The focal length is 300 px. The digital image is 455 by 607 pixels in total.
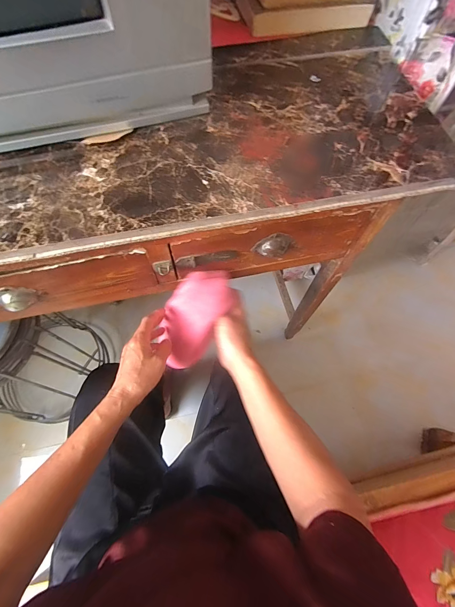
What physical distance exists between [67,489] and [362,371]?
975 millimetres

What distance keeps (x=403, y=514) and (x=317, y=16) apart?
876 millimetres

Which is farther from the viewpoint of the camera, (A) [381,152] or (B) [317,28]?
(B) [317,28]

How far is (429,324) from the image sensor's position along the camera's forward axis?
3.888ft

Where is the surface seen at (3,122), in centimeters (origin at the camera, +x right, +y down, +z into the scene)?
(-24.6, -19.9, 32.7)

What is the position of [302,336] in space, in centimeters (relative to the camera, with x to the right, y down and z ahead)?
(28.6, 12.5, 113.9)

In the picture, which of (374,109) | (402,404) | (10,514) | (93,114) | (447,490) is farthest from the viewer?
(402,404)

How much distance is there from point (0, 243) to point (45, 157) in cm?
12.7

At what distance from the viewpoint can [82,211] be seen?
0.329m

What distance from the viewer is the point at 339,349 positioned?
1092 mm

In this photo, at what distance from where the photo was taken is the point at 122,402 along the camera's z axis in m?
0.392

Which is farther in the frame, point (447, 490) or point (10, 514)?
point (447, 490)

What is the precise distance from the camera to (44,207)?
0.330 meters

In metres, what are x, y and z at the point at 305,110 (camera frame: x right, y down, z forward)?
(0.104, -0.259, 0.401)

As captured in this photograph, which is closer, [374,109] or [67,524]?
[374,109]

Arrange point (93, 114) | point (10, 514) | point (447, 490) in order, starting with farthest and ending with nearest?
1. point (447, 490)
2. point (93, 114)
3. point (10, 514)

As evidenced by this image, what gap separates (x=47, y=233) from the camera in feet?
1.037

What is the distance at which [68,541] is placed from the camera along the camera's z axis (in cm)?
47.4

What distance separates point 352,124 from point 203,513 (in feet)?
1.973

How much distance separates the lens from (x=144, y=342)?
438mm

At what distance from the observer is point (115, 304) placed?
46.56 inches

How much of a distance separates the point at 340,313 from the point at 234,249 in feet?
2.483

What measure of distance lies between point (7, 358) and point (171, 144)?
1.840ft
